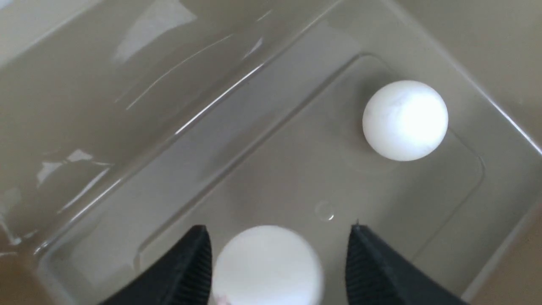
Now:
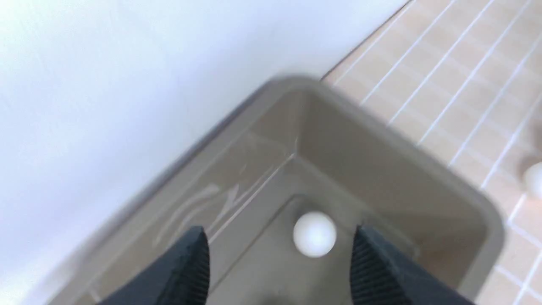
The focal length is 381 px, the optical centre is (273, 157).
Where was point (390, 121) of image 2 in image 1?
out of view
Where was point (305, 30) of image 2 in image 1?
out of view
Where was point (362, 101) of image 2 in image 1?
out of view
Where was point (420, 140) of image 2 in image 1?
out of view
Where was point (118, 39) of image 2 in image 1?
out of view
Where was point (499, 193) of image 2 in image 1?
out of view
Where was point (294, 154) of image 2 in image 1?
out of view
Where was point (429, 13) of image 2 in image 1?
out of view
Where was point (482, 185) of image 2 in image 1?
out of view
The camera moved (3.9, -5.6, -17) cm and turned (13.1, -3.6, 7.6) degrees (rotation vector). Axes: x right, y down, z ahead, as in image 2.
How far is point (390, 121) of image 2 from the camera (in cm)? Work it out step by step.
Same point in image 1: out of view, so can't triangulate
Estimated depth ~ 44.8 cm
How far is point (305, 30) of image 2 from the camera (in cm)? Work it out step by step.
Same point in image 1: out of view, so can't triangulate
Estimated depth ~ 36.0 cm
